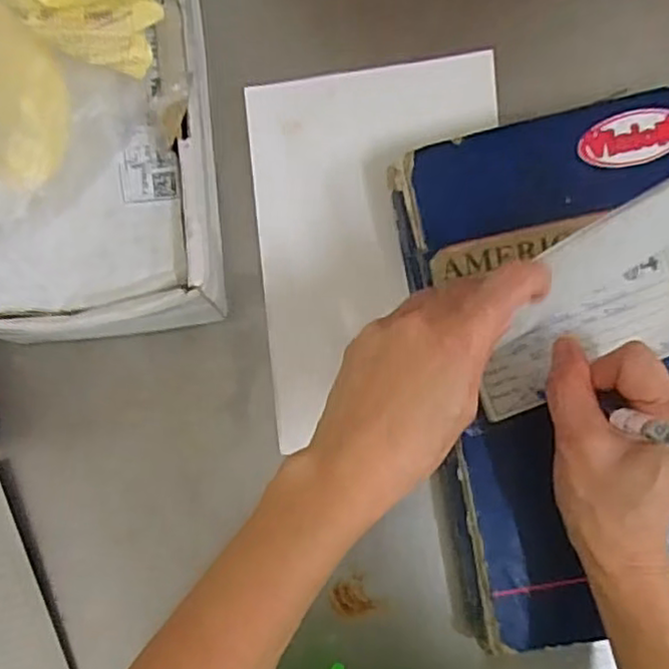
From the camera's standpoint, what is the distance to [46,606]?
379 millimetres

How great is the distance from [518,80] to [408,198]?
9.5 cm

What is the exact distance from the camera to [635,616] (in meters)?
0.304

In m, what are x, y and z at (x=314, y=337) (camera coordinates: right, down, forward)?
(-0.013, 0.004, 0.395)

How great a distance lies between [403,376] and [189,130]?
0.151 m

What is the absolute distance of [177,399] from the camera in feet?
1.305

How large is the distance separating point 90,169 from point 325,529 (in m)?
0.198

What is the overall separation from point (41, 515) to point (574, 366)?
317 millimetres

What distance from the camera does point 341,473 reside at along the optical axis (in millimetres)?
287

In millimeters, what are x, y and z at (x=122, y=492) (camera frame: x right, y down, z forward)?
(-131, 98, 395)

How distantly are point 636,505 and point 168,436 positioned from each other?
0.253 m

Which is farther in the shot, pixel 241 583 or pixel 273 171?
pixel 273 171

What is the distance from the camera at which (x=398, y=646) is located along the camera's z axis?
15.47 inches

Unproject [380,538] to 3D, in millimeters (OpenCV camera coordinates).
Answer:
(27, 122, 388)

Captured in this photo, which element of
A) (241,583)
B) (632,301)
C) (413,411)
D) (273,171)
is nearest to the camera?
(241,583)

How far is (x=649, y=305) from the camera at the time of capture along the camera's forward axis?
366 mm

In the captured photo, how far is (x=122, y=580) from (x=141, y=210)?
22.3cm

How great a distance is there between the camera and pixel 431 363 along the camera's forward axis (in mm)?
292

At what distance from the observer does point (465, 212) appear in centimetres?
38.0

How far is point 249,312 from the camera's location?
40.1cm

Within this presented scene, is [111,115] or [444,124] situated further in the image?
[444,124]

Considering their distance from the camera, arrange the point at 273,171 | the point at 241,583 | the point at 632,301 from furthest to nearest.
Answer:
the point at 273,171, the point at 632,301, the point at 241,583

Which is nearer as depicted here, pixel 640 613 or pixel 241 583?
pixel 241 583
